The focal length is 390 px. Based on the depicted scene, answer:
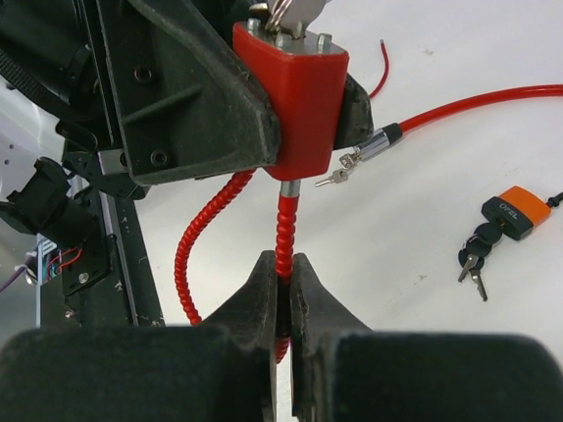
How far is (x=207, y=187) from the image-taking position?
1.808 feet

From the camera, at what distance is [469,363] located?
3.2 centimetres

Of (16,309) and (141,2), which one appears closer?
(141,2)

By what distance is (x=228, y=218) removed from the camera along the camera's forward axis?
504mm

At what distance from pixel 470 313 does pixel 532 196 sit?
0.13 metres

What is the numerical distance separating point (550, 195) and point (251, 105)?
1.315 ft

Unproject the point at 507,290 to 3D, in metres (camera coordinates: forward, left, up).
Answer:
(0.339, -0.203, -0.071)

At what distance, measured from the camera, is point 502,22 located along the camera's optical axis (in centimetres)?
54.4

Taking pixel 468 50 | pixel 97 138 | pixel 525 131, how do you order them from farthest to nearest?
pixel 468 50 → pixel 525 131 → pixel 97 138

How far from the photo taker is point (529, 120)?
43.5cm

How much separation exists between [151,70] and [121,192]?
17.3 cm

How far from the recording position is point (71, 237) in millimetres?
542

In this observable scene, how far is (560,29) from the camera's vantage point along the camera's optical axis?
0.50 metres

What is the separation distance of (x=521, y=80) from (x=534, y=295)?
0.29 m

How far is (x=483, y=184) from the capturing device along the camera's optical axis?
0.41 meters

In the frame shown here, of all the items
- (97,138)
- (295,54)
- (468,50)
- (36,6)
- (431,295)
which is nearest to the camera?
(295,54)

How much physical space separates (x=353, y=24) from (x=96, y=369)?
0.74m

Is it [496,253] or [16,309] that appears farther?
[16,309]

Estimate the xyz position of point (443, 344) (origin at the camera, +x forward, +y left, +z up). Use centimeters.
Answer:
(3.3, -1.4, -1.2)

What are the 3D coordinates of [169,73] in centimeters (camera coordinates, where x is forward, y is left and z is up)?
(12.2, 3.5, 4.4)

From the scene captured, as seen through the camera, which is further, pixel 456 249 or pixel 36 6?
pixel 456 249

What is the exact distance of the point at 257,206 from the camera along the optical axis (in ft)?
1.63

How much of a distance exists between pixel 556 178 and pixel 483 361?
44.2 centimetres
